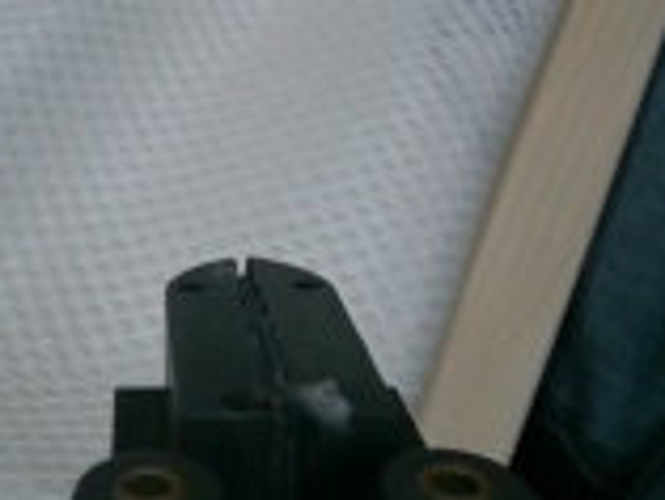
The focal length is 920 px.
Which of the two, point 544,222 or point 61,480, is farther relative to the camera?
point 544,222

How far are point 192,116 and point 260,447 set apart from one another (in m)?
0.12

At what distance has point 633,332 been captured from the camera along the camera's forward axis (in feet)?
0.89

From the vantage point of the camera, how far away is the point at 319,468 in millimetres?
79

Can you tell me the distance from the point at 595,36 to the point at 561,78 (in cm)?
1.6

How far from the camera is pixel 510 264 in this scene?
18.9 centimetres

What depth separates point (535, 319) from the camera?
18.5 centimetres

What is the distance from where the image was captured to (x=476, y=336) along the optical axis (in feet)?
0.59

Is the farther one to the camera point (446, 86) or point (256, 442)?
point (446, 86)

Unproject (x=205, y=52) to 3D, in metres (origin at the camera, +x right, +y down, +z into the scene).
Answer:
(-0.027, -0.041, 0.192)

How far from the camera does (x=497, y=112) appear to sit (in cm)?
20.2

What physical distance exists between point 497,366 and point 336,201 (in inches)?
1.71

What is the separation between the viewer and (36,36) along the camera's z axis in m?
0.18

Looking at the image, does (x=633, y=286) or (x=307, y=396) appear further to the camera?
(x=633, y=286)

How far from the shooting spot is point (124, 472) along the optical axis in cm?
7.1

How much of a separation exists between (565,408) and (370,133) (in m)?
0.11

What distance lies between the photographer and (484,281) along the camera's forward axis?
18.6cm

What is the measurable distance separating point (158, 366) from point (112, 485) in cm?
9.2

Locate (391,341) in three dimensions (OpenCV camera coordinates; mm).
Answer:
(10, 17, 173)

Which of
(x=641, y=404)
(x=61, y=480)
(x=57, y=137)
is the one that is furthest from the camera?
(x=641, y=404)

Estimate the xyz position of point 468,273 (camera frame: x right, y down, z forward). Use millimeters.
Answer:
(25, 5, 186)

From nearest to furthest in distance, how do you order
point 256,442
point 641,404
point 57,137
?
point 256,442 < point 57,137 < point 641,404

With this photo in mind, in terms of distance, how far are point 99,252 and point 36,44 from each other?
4.9 cm
